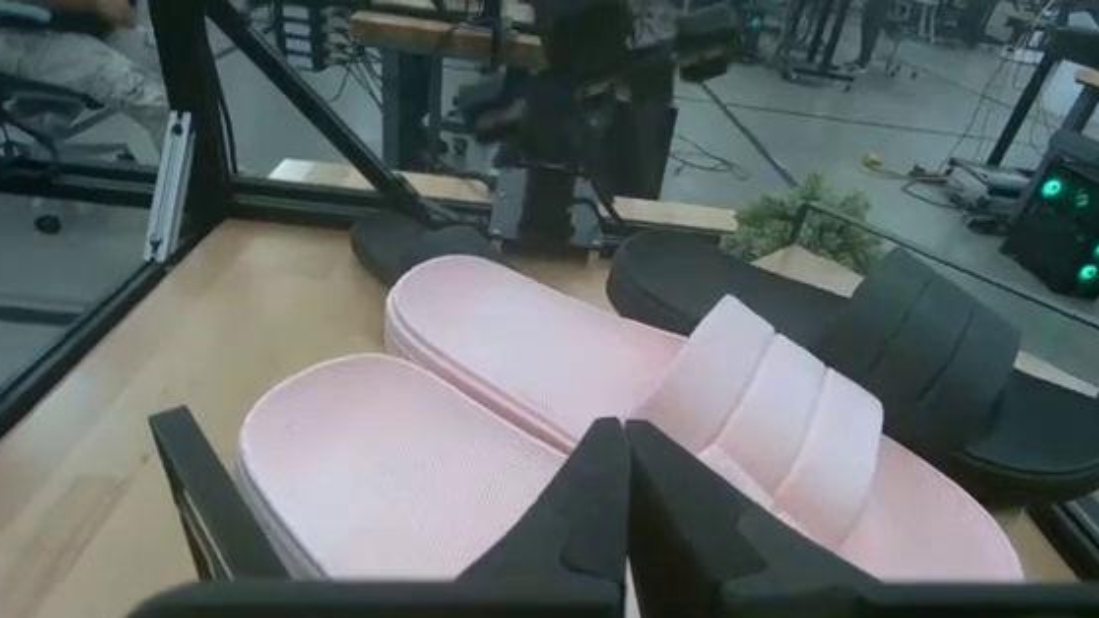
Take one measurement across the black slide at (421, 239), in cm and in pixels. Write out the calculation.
True span ≈ 12.5 cm
Edges: (355, 253), (475, 229)
Apparent span = √((475 - 355)² + (253 - 229)²) = 122 px
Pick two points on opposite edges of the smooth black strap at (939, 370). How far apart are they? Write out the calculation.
True span ≈ 6.9 cm
Edges: (847, 303), (992, 410)
Apparent span = √((992 - 847)² + (410 - 303)²) = 180 px
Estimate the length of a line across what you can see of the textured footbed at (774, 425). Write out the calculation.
True span ≈ 22.1 cm
Edges: (405, 278), (981, 508)
Apparent span = √((981 - 405)² + (508 - 278)²) = 620 px
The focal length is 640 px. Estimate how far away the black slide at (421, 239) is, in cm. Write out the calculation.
Distance = focal length × true span / apparent span = 640 × 12.5 / 122 = 65.6 cm
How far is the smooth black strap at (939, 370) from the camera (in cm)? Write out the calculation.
Distance = focal length × true span / apparent span = 640 × 6.9 / 180 = 24.5 cm
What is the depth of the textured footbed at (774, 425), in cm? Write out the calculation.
Distance = focal length × true span / apparent span = 640 × 22.1 / 620 = 22.8 cm
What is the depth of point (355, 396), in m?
0.208
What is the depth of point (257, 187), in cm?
72.5
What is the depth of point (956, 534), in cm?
20.2
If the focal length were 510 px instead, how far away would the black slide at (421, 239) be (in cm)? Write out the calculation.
Distance = focal length × true span / apparent span = 510 × 12.5 / 122 = 52.3 cm
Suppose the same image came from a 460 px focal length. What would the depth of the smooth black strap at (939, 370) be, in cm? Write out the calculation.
Distance = focal length × true span / apparent span = 460 × 6.9 / 180 = 17.6 cm
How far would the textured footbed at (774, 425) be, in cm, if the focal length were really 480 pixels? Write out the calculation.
Distance = focal length × true span / apparent span = 480 × 22.1 / 620 = 17.1 cm
